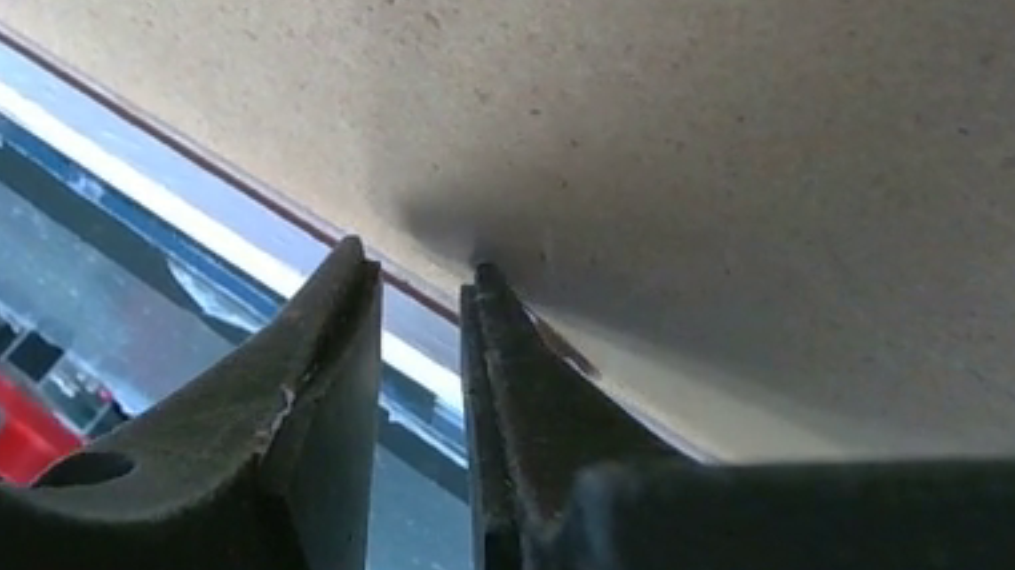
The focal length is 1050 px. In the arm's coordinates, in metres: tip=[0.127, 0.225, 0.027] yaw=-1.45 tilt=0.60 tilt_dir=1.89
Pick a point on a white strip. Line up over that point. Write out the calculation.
White strip: pixel (1, 62)
Spot straight below the gripper: (444, 249)
Offset right in the picture ≈ -0.091 m
Offset up in the picture ≈ -0.010 m, ignoring height (the point only appears above the landing spot because of the viewpoint)
Picture right, in the arm's axes = (cos(yaw), sin(yaw)) = (cos(-1.45), sin(-1.45)) = (0.121, -0.993)
Picture up, in the arm's axes = (-sin(yaw), cos(yaw)) = (0.993, 0.121)
Move = offset right × picture right + offset up × picture up = -0.091 × (0.121, -0.993) + (-0.010) × (0.993, 0.121) = (-0.021, 0.089) m
Goal = tip + move = (0.127, 0.225) + (-0.021, 0.089) = (0.106, 0.314) m
Length of the move = √((-0.021)² + 0.089²) = 0.091 m
Already lined up (within 0.02 m)? 0.091 ≥ 0.02, so no
